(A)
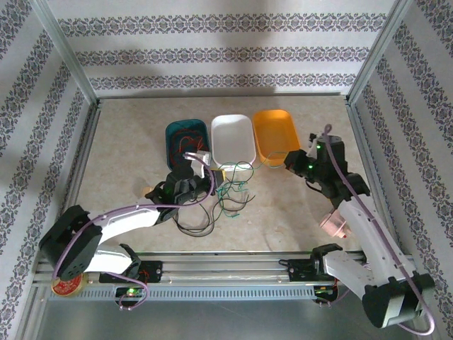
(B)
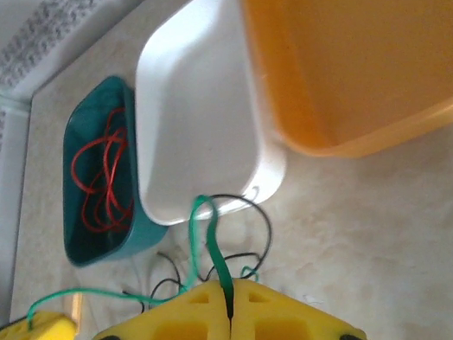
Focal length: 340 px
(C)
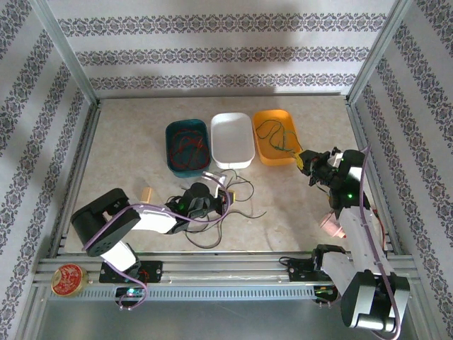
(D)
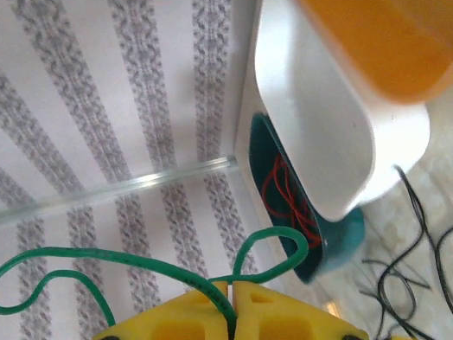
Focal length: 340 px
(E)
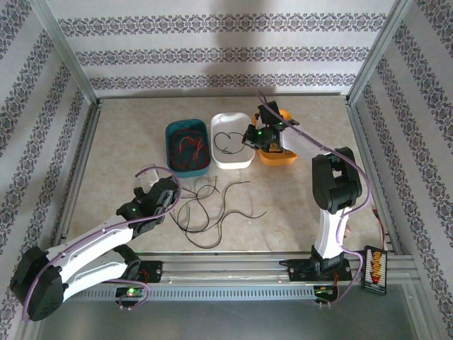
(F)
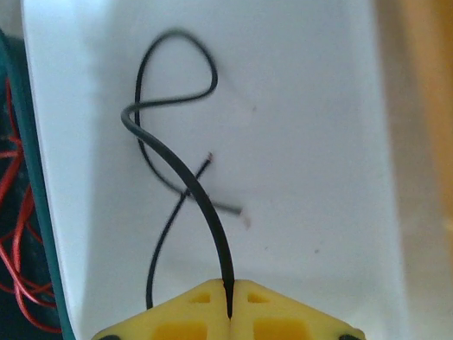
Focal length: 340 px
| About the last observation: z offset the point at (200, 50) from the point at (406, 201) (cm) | 4.6 |
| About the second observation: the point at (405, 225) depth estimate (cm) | 26.1 |
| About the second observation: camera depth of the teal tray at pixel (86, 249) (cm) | 46.7 |
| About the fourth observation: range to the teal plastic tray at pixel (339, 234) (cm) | 38.9 |
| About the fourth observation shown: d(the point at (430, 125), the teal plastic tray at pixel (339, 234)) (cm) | 16.1 |
